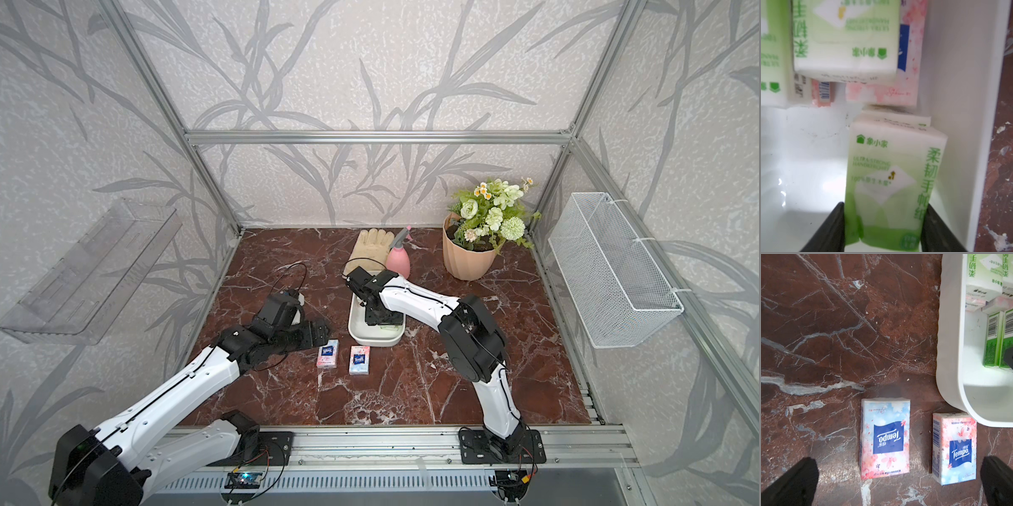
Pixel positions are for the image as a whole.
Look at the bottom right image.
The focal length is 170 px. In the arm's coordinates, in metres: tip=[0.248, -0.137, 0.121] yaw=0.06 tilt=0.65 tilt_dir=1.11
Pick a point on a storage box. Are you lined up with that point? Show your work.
Storage box: at (939, 363)
Spot straight below the gripper: (869, 428)
Gap right in the picture ~ 0.087 m
Gap up in the picture ~ 0.065 m
Picture right, in the arm's axes = (cos(yaw), sin(yaw)) = (cos(0.06), sin(0.06)) = (0.998, 0.060)
Picture up, in the arm's axes = (-sin(yaw), cos(yaw)) = (-0.060, 0.998)
Move = gap right * picture right + gap up * picture up = 0.087 * (0.998, 0.060) + 0.065 * (-0.060, 0.998) = (0.083, 0.070) m
Goal = tip + move = (0.248, -0.137) + (0.083, 0.070) = (0.331, -0.067) m
Distance to move = sqrt(0.083**2 + 0.070**2) = 0.109 m
Lined up (within 0.02 m)? 0.109 >= 0.02, so no
